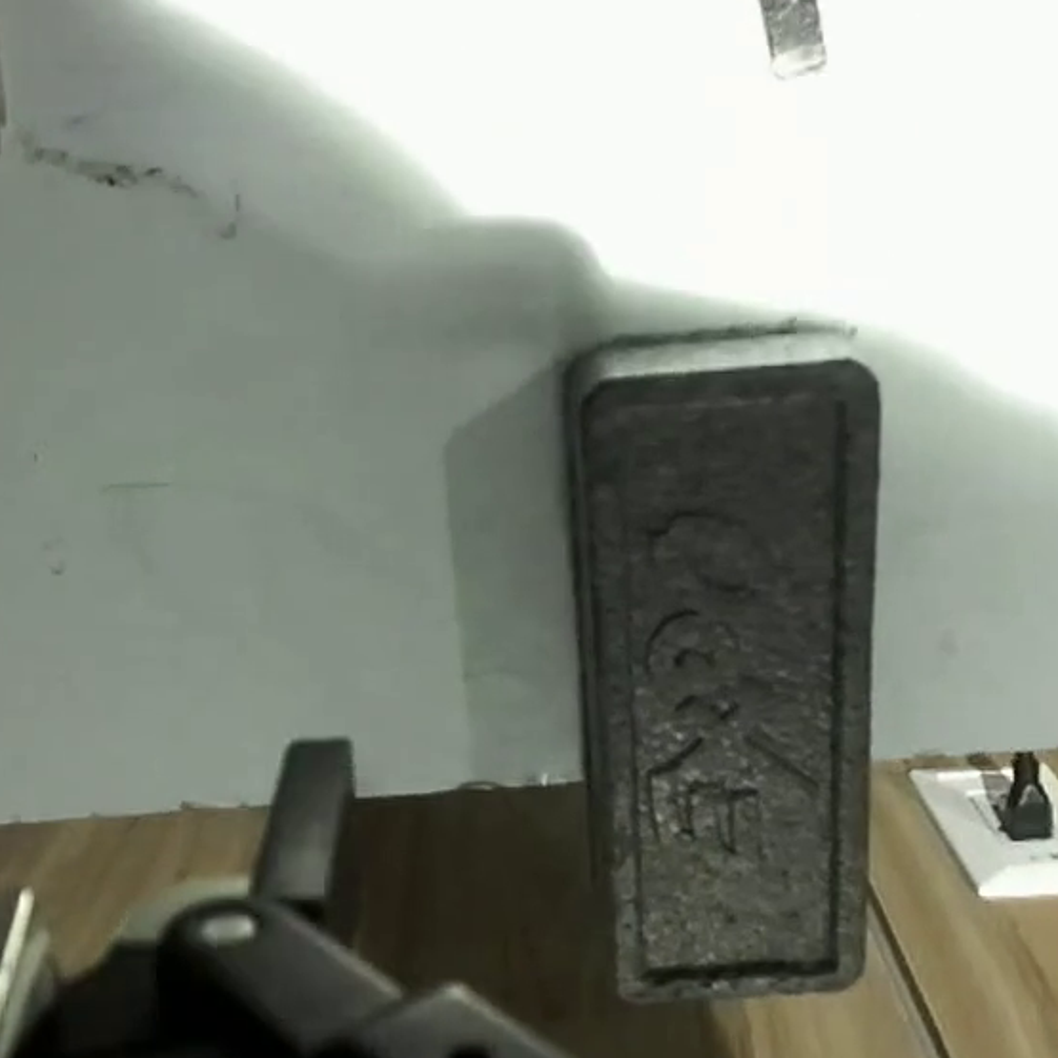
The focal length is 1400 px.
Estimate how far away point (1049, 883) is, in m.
0.744
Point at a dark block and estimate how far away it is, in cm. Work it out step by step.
Pixel: (731, 679)
Edge pixels: (723, 338), (723, 997)
Size in the image = 997 - 338 = 659 px
True size ≈ 12.4 cm
Depth = focal length × true size / size in the image = 1400 × 12.4 / 659 = 26.3 cm
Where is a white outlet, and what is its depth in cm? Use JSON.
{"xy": [1026, 868], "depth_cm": 76.2}
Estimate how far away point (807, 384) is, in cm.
23.0
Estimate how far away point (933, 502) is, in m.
0.261
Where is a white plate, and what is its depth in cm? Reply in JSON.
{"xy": [187, 488], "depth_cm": 26.7}
